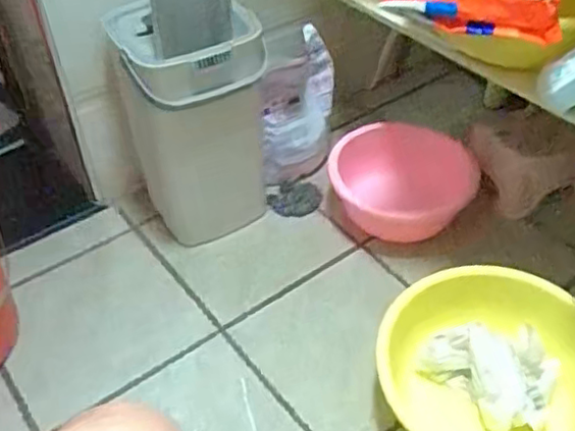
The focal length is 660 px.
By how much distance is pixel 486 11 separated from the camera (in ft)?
2.50

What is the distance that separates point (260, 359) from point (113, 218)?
1.367ft

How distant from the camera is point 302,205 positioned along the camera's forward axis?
1261 mm

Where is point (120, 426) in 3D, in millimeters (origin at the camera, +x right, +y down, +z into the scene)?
(-98, 125, 403)

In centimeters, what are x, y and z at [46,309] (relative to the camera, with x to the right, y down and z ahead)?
(-39.5, 15.4, 112.1)

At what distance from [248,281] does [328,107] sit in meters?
0.37

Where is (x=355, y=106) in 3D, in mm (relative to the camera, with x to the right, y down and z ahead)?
(161, -258, 1548)

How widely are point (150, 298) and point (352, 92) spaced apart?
2.247ft

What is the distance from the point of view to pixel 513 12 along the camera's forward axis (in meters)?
0.76

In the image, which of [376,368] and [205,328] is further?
[205,328]

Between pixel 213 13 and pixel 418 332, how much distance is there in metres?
0.57

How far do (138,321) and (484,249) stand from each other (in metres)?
0.67

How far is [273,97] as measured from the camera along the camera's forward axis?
1.22 meters

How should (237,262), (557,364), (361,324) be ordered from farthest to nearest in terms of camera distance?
1. (237,262)
2. (361,324)
3. (557,364)

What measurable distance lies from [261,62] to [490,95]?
2.300ft

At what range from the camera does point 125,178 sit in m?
1.35

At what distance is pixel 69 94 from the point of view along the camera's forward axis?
3.862 feet

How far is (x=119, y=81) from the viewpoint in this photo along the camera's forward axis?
3.736 feet

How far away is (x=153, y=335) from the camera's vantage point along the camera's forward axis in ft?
3.54

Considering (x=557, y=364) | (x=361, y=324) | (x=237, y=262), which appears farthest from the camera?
(x=237, y=262)

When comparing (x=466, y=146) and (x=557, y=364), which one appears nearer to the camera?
(x=557, y=364)

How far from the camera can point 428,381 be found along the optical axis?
961 mm
